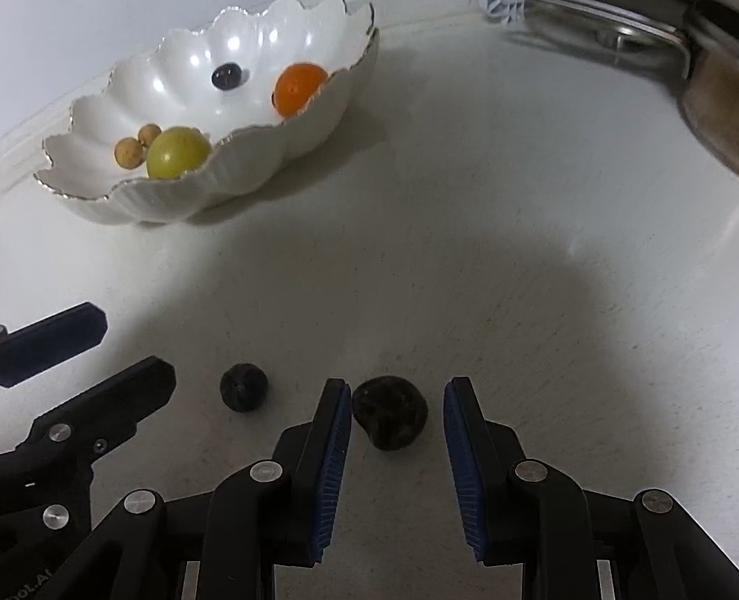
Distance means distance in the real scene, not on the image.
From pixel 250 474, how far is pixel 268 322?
0.449 feet

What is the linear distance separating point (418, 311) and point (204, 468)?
0.125 m

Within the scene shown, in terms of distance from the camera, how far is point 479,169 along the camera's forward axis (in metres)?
0.251

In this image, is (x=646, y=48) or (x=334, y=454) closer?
(x=334, y=454)

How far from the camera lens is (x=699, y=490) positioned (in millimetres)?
126

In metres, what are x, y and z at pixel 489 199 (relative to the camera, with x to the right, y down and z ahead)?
(0.068, -0.057, 0.234)

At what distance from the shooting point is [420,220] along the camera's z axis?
23.4 centimetres

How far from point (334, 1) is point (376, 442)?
0.351 meters

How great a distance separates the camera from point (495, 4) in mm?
356

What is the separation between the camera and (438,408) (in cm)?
17.4

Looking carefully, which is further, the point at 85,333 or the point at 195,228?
the point at 195,228

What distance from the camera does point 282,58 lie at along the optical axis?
34.9 centimetres

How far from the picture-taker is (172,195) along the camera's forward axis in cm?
20.9

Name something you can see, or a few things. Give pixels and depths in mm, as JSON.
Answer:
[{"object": "orange fruit", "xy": [298, 87], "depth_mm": 262}, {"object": "scalloped white bowl", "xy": [224, 186], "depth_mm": 224}, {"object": "green fruit", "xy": [176, 152], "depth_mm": 242}, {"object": "white counter", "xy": [530, 228], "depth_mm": 218}, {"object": "dark wrinkled fruit", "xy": [390, 412], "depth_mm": 155}, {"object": "smaller dark fruit", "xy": [244, 386], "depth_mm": 180}]

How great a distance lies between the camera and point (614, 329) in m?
0.177

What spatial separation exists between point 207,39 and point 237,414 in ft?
1.215

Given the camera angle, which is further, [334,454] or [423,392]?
[423,392]

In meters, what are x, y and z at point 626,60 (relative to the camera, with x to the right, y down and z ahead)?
(0.249, -0.232, 0.314)
